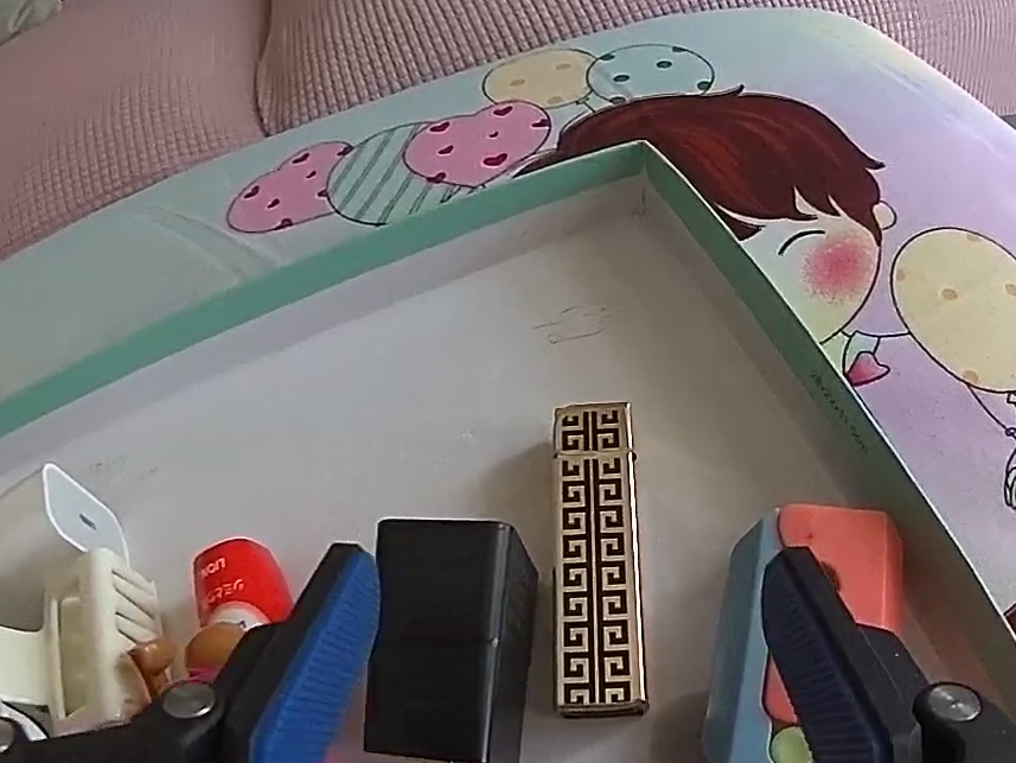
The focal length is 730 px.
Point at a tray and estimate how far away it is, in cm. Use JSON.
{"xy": [314, 287], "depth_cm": 22.6}
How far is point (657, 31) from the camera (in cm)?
34.1
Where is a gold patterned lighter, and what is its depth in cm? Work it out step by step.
Location: (599, 560)
Opposite edges: (557, 561), (639, 560)
Apparent size = sqrt((639 - 557)**2 + (561 - 560)**2) = 82 px
True size ~ 1.9 cm
Depth = focal length * true size / apparent size = 730 * 1.9 / 82 = 16.9 cm
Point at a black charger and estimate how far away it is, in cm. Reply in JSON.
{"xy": [451, 643], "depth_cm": 13.5}
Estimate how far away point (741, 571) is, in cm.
16.0
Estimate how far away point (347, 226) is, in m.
0.27
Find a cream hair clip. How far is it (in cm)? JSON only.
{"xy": [77, 631], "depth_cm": 15.5}
